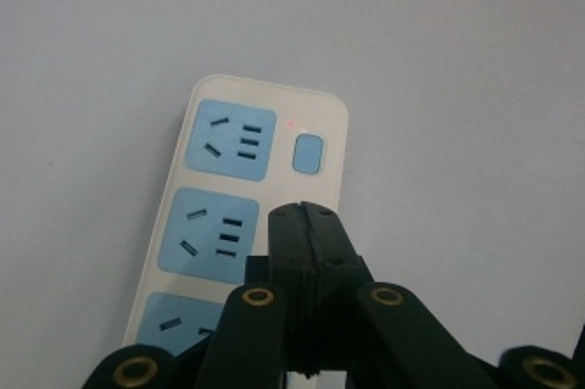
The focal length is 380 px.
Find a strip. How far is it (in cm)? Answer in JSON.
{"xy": [221, 176], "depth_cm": 15.6}
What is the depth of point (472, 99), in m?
0.21
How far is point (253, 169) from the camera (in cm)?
15.8
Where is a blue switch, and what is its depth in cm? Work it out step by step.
Pixel: (309, 153)
Edge pixels: (305, 172), (311, 135)
Size in pixels = √((311 − 305)² + (172 − 135)²) = 37 px
Real size ≈ 1.7 cm
Depth = focal length × real size ÷ size in pixels = 380 × 1.7 ÷ 37 = 17.5 cm
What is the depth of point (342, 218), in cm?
18.4
